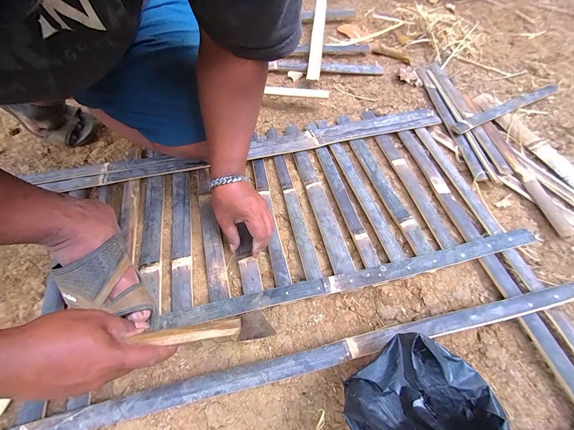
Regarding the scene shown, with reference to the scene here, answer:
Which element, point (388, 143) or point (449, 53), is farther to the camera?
point (449, 53)

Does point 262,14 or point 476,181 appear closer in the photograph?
point 262,14

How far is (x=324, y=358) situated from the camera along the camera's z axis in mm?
336

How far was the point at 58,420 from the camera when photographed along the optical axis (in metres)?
0.31

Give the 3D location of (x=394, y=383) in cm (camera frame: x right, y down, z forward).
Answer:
(12.7, 19.9, 29.1)

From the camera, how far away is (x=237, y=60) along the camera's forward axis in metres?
0.31

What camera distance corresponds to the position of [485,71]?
72.5 cm

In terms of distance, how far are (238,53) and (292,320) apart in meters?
0.38

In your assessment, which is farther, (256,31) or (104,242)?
(104,242)

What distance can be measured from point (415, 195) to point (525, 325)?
0.26 m

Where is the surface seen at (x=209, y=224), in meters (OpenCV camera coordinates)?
(-0.143, 0.018, 0.458)

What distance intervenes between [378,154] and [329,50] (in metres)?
0.42

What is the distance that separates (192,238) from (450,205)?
496 mm

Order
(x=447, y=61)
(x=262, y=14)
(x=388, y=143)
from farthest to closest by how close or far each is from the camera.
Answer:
(x=447, y=61) → (x=388, y=143) → (x=262, y=14)

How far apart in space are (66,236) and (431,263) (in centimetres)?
54.4

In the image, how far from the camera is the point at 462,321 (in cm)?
35.8

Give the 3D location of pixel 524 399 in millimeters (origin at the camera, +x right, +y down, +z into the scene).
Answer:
(326, 254, 338)

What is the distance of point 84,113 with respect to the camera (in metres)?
0.59

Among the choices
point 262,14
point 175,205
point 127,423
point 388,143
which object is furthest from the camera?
point 388,143

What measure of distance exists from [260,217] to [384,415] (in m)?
0.29

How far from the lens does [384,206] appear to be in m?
0.48

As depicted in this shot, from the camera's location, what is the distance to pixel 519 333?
15.02 inches

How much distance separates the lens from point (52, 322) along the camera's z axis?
0.24 metres
